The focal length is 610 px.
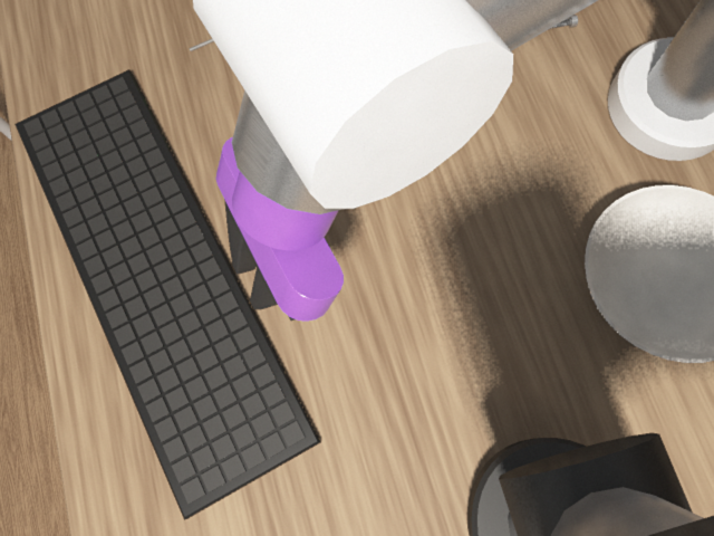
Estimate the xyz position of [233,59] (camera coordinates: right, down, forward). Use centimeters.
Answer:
(-4.9, -8.3, 24.2)

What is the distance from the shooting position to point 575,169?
0.601 m

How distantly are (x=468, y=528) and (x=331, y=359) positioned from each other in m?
0.184

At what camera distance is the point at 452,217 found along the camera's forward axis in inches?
23.27

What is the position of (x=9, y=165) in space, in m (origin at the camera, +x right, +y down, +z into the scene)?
(-0.957, -0.281, 1.665)

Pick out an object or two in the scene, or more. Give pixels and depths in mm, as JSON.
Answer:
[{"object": "keyboard", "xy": [165, 295], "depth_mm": 565}, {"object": "bowl", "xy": [657, 270], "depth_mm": 563}]

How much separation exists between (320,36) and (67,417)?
477mm

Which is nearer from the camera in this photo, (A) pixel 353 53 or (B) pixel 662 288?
(A) pixel 353 53

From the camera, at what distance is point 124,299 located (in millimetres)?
562

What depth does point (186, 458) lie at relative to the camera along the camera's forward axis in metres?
0.518

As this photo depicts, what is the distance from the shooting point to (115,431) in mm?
544

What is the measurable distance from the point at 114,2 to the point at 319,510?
58.5cm

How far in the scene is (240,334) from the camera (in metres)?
0.548

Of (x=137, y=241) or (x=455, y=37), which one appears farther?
(x=137, y=241)

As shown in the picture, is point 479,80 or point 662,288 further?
point 662,288

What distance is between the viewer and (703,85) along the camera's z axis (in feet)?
1.716

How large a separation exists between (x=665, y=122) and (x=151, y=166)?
499mm

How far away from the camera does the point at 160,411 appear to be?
1.741 feet
